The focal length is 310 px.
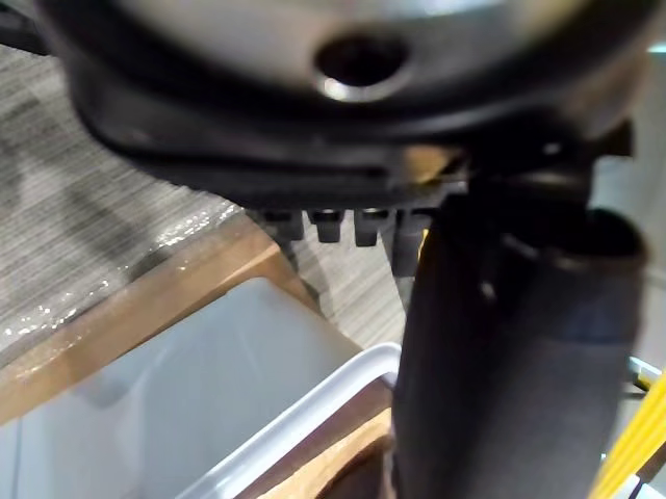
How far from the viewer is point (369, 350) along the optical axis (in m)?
0.35

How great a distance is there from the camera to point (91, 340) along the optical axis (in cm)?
55.5

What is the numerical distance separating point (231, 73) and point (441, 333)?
0.173 ft

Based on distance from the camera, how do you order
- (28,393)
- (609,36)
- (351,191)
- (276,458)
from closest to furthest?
(609,36) → (351,191) → (276,458) → (28,393)

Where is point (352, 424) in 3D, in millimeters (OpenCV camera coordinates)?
(7, 184, 361)

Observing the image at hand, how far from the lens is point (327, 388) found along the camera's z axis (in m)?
0.33

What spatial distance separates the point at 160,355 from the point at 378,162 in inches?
20.12

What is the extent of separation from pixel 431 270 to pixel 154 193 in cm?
70.4

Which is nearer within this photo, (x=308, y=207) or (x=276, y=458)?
(x=308, y=207)

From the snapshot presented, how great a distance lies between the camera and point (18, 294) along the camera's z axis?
1.859 ft

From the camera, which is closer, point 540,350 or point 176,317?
point 540,350

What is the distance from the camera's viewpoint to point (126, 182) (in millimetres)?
583

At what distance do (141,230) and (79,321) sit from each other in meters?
0.21

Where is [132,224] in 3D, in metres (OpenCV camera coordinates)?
(-0.426, -0.084, 0.621)

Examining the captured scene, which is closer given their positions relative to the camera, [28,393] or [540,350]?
[540,350]

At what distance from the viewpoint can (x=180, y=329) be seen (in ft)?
1.61

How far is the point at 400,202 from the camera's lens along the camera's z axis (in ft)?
0.22

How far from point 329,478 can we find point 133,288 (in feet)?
1.70

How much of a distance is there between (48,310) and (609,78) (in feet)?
2.78

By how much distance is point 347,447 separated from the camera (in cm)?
36.1

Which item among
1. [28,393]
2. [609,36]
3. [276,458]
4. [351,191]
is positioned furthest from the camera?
[28,393]

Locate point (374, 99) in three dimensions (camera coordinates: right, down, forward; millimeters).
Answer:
(4, -25, 47)

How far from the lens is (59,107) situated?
485 mm
